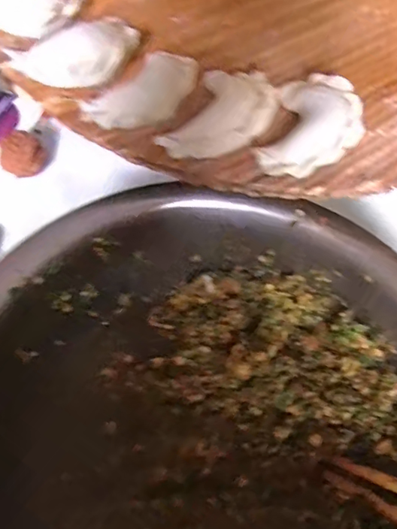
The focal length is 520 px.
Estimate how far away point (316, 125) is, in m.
0.242
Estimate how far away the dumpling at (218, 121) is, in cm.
25.4
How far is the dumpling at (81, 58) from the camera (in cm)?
26.7
